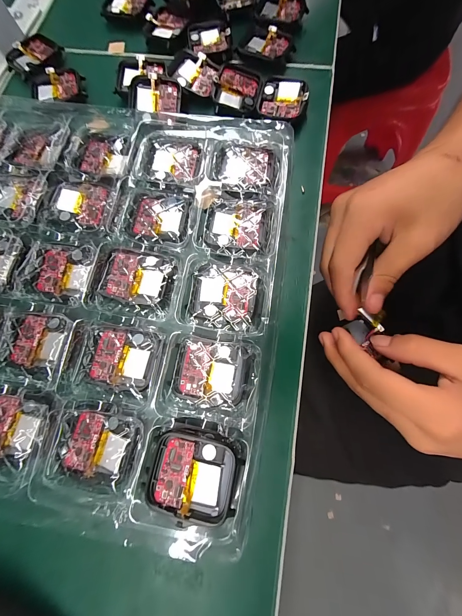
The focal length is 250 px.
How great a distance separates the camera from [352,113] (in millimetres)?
644

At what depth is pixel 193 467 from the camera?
13.3 centimetres

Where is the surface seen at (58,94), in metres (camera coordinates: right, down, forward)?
(-0.149, -0.185, 0.220)

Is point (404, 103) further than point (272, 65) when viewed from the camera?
Yes

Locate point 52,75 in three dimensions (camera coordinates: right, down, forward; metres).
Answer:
(-0.157, -0.204, 0.223)

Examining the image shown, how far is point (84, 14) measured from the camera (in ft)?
0.920

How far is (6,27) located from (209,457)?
39.7 centimetres

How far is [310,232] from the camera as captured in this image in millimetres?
185

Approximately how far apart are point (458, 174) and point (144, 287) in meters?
0.222

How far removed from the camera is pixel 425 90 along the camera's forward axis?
61.7cm

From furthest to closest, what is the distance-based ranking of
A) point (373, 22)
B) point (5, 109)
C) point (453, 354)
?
1. point (373, 22)
2. point (5, 109)
3. point (453, 354)

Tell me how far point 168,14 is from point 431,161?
10.66 inches

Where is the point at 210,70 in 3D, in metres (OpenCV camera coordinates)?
(-0.017, -0.202, 0.217)

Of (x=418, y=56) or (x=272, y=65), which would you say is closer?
(x=272, y=65)

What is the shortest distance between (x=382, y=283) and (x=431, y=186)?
0.225ft

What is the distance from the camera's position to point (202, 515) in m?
0.125

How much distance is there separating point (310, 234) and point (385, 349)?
0.339ft

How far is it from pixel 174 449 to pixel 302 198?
0.610 feet

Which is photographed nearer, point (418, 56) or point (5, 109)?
point (5, 109)

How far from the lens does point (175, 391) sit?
0.489ft

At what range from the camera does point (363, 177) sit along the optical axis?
3.492 ft

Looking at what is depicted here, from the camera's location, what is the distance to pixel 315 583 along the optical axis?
90.3cm

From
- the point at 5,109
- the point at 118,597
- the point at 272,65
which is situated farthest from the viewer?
the point at 272,65
